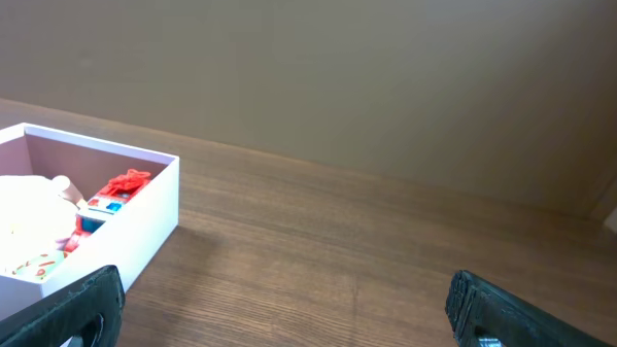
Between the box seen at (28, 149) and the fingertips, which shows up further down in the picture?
the fingertips
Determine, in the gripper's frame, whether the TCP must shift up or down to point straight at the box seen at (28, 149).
down
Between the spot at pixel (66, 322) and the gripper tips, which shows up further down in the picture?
the spot at pixel (66, 322)
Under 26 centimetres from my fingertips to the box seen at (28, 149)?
no
